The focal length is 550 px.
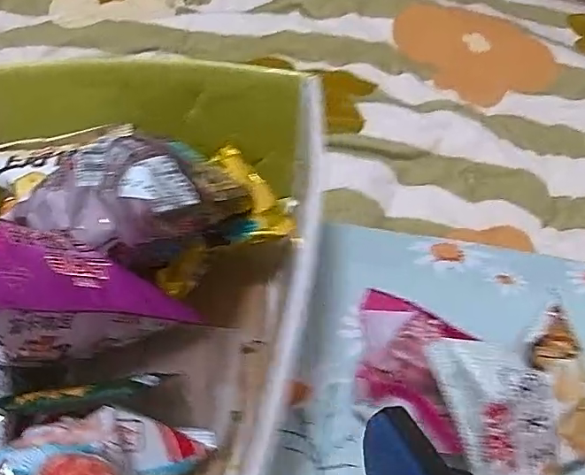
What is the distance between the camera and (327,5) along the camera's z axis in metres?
0.925

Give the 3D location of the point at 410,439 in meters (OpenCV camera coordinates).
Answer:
(0.025, 0.039, 0.102)

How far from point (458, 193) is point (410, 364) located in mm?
451

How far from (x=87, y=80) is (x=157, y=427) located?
9.42 inches

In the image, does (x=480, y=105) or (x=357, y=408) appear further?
(x=480, y=105)

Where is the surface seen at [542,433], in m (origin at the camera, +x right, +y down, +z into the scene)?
(0.136, 0.097, 0.250)

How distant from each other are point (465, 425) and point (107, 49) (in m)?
0.858

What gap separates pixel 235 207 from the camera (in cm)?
33.0

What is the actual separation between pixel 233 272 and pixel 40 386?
0.502ft

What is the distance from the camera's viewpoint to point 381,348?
306mm

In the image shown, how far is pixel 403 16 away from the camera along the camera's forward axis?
2.953ft

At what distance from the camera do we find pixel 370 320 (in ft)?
1.128

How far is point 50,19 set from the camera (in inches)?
36.39

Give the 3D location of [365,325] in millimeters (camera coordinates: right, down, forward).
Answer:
(48, 55, 344)

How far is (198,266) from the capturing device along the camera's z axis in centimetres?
34.3

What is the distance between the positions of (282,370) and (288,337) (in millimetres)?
15

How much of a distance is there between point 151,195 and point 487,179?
0.559 metres

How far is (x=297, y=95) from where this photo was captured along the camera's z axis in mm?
338

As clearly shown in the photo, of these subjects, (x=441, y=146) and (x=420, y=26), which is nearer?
(x=441, y=146)

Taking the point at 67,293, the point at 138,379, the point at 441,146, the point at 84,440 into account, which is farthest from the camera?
the point at 441,146

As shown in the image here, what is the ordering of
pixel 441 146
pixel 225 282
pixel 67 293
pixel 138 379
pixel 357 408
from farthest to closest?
pixel 441 146, pixel 225 282, pixel 357 408, pixel 138 379, pixel 67 293

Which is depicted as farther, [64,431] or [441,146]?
[441,146]

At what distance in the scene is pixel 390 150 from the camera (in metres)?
0.715
